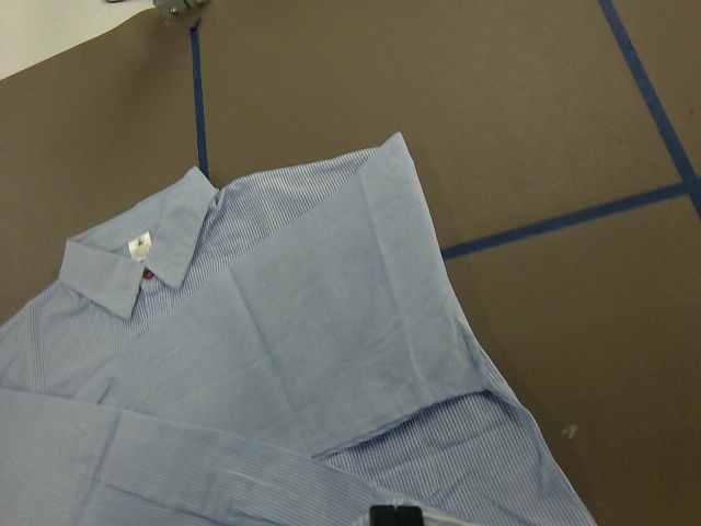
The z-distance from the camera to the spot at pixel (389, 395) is 37.6 centimetres.
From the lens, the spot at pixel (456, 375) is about 36.9 centimetres away.
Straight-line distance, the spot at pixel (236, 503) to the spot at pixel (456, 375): 19.2 centimetres.
